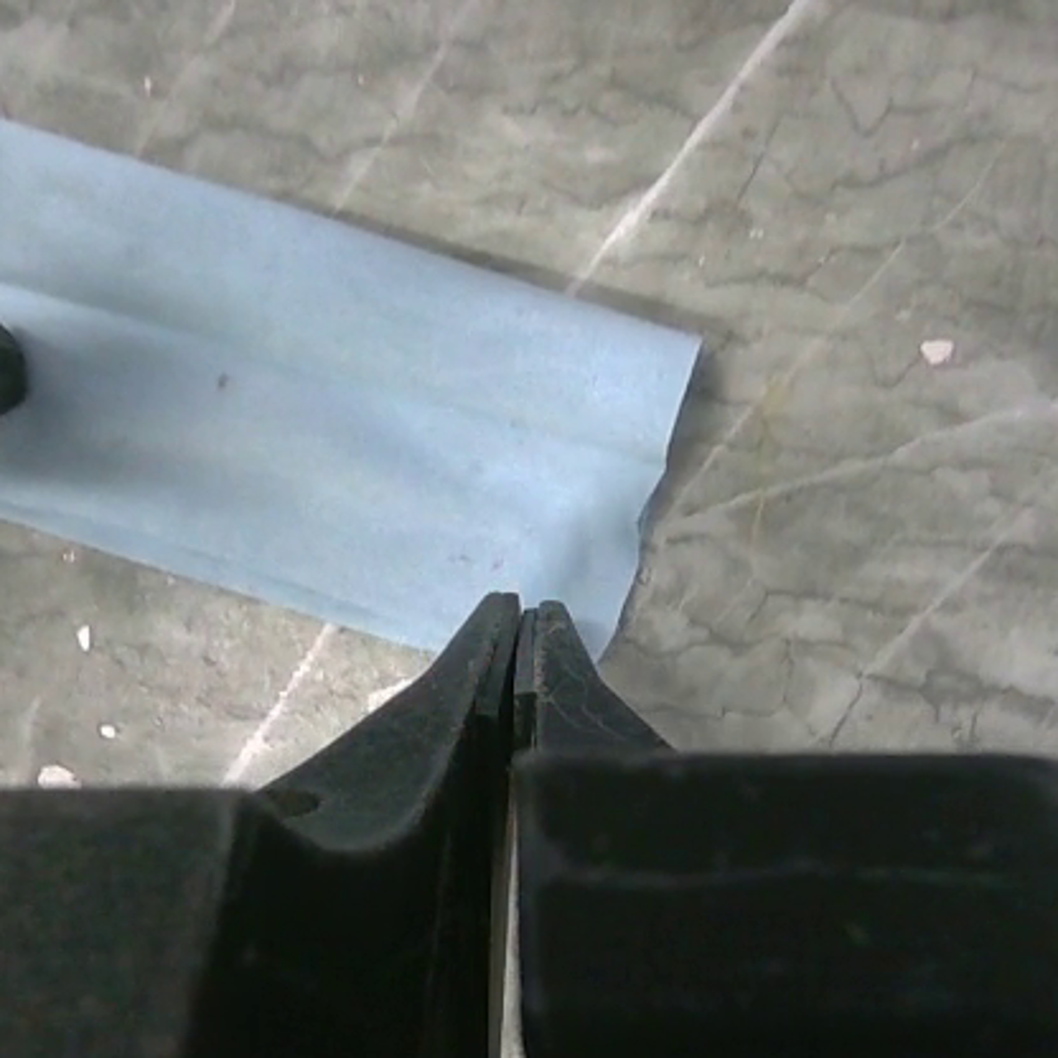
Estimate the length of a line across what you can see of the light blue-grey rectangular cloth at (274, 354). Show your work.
Physical size ≈ 6.5 cm
Edge pixels: (206, 580), (316, 218)
Size in pixels = √((316 - 206)² + (580 - 218)²) = 378 px
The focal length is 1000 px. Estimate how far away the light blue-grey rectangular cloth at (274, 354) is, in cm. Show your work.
Depth = focal length × physical size / size in pixels = 1000 × 6.5 / 378 = 17.2 cm
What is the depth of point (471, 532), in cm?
16.6
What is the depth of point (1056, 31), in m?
0.14
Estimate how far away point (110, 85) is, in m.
0.17
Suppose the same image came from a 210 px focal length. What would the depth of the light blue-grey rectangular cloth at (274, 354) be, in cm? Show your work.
Depth = focal length × physical size / size in pixels = 210 × 6.5 / 378 = 3.6 cm
